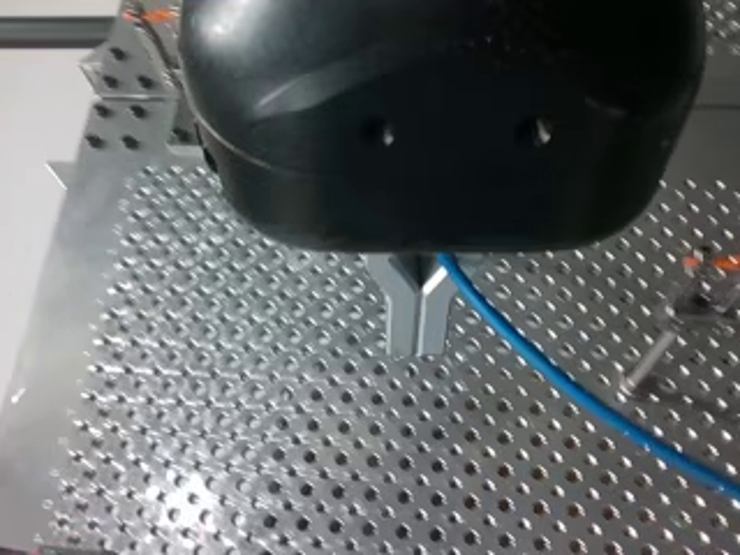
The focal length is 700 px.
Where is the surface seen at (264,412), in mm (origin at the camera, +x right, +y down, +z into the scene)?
(-68, 87, 447)

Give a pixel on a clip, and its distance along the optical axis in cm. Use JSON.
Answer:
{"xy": [722, 269], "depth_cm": 30.1}

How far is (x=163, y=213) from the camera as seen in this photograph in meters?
0.53

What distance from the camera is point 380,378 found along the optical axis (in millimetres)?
451

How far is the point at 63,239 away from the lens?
526 mm

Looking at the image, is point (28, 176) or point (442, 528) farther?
point (28, 176)

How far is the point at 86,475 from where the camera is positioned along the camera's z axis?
44.0 cm

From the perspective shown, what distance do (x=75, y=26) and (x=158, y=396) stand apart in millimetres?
396

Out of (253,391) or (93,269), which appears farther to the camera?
(93,269)

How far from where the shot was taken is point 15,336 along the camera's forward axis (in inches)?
19.75

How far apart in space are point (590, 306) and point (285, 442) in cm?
21.8

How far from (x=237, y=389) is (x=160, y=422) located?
5.3 cm

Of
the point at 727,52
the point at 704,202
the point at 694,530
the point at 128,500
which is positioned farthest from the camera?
the point at 727,52

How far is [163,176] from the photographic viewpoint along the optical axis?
1.784 feet

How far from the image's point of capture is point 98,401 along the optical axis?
1.520 ft

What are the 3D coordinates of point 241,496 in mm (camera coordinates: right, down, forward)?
(-79, 134, 427)

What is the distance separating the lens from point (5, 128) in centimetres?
59.5

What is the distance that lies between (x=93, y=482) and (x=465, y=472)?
0.763 ft
